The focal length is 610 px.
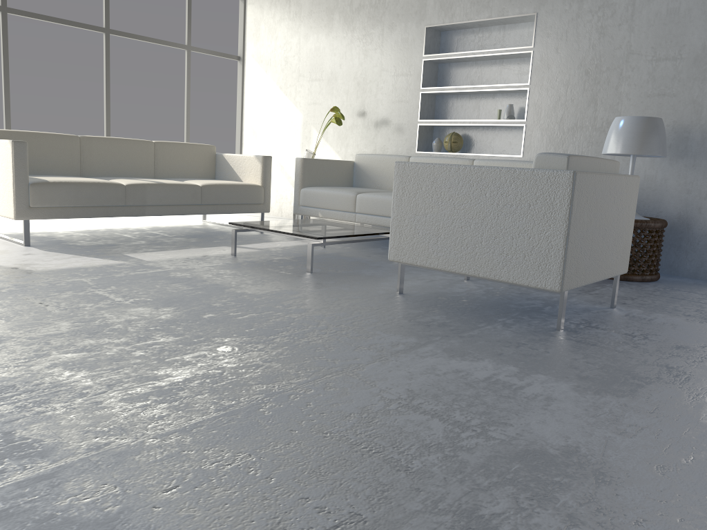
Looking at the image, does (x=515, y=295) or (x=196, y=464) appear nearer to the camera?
(x=196, y=464)

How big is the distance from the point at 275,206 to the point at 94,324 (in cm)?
422

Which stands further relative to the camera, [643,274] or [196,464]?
[643,274]

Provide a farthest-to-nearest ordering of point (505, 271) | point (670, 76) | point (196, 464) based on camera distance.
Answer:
point (670, 76)
point (505, 271)
point (196, 464)

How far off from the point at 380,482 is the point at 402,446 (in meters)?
0.16

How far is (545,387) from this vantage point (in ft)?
5.51

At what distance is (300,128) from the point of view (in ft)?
19.2

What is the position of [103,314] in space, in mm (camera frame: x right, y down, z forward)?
(-879, 174, 2155)

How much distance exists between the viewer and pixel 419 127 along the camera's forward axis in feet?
16.3

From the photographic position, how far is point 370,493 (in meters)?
1.09

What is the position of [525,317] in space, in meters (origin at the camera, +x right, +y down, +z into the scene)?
(0.70, 0.21, 2.48)

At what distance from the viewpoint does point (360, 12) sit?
17.2 feet

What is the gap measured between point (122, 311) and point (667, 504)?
180cm

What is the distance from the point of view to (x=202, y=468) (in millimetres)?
1139

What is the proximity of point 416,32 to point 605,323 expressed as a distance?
10.7ft

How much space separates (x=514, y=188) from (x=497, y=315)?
1.73ft

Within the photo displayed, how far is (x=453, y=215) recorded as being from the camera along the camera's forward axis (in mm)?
2479

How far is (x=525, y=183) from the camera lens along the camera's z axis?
2264 millimetres

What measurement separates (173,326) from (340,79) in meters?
3.92

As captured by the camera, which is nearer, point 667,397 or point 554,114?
point 667,397

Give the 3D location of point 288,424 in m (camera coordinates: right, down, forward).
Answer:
(-0.14, 0.35, 1.35)

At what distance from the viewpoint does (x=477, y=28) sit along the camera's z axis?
15.7 ft

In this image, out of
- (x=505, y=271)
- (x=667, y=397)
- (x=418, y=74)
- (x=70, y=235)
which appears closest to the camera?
(x=667, y=397)
